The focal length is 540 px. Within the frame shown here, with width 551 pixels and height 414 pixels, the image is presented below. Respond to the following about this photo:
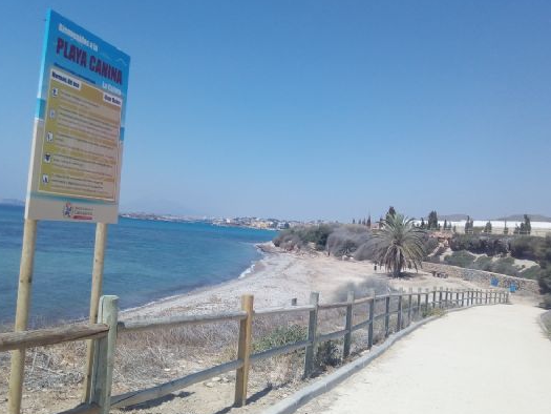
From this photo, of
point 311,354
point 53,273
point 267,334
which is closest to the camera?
point 311,354

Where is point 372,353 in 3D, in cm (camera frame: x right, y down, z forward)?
(172, 260, 967)

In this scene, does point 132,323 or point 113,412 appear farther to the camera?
point 113,412

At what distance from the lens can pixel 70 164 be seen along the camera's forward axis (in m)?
4.78

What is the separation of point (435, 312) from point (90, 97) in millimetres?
18238

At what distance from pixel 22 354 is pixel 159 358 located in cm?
348

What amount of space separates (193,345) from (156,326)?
5334 millimetres

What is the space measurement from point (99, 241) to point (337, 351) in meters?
5.15

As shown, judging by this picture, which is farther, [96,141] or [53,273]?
[53,273]

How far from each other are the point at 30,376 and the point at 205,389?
6.66 feet

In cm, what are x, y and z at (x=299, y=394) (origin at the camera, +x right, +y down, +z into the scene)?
(27, 211, 612)

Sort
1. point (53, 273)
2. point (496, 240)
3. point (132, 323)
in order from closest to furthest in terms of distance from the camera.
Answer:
1. point (132, 323)
2. point (53, 273)
3. point (496, 240)

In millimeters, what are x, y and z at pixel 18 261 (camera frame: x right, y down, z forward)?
(-17055, 3591, 35916)

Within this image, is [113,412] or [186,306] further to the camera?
[186,306]

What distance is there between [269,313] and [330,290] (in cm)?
3011

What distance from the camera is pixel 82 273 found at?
3169 centimetres

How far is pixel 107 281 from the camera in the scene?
102 ft

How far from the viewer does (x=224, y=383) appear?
7218mm

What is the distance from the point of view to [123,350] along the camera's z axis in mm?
7610

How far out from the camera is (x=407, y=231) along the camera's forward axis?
153 ft

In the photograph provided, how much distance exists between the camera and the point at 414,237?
46675mm

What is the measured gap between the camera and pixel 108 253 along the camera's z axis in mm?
51924

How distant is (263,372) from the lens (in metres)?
7.76
